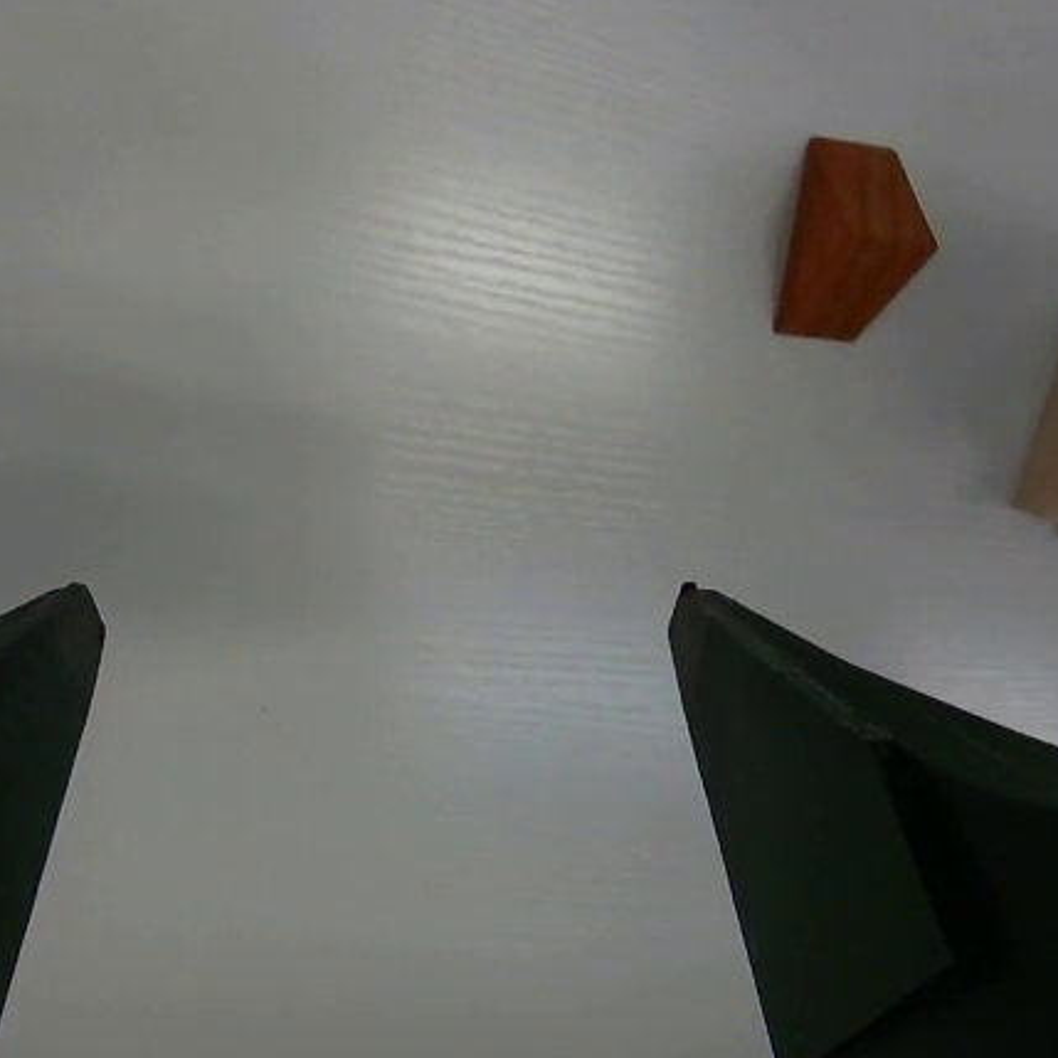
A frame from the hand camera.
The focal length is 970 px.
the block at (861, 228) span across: 4 centimeters
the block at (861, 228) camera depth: 27 centimeters
